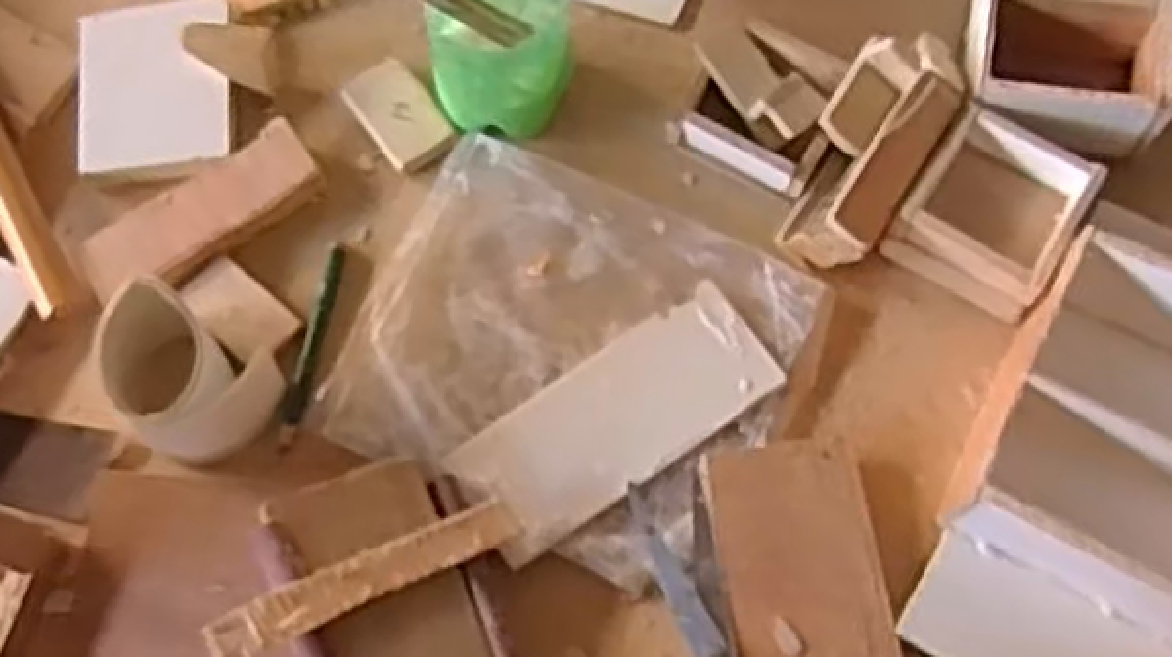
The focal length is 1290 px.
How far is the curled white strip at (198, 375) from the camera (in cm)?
49.6
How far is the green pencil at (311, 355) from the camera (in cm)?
52.7
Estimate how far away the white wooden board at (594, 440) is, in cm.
49.9
